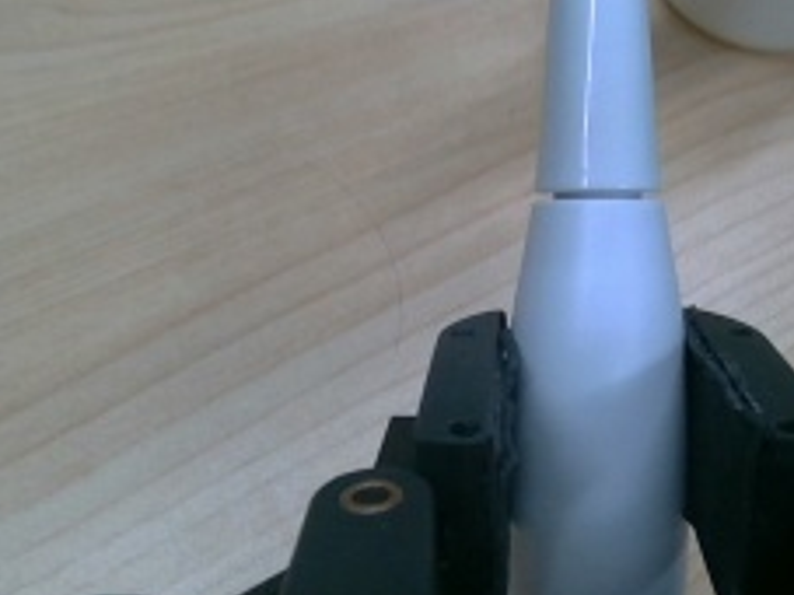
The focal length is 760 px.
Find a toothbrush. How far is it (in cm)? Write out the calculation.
Pixel: (599, 323)
Edges: (515, 331), (679, 334)
Apparent size = √((679 - 515)² + (334 - 331)²) = 164 px
Physical size ≈ 2.1 cm
Distance = focal length × physical size / apparent size = 760 × 2.1 / 164 = 9.7 cm
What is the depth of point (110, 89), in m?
0.199
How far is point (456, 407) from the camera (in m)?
0.081
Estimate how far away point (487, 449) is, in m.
0.075
